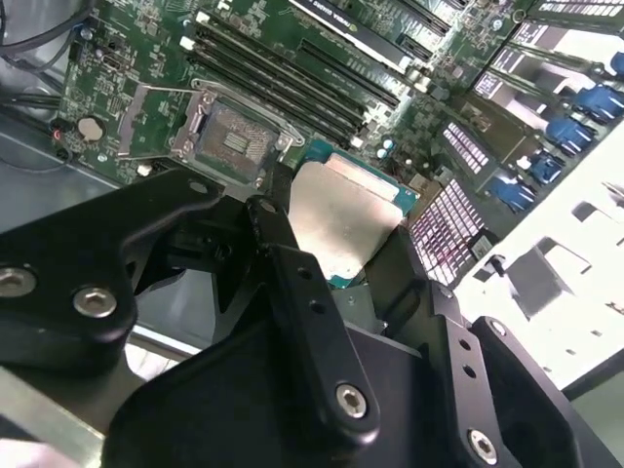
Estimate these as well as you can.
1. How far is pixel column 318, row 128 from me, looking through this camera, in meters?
0.327 m
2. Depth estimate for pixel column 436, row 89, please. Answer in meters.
0.305 m
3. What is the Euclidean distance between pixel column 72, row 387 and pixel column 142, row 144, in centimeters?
32.1 cm
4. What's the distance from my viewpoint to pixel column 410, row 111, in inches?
12.5 in
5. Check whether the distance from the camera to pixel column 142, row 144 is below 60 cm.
Yes
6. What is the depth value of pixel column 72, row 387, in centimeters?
5.6 cm
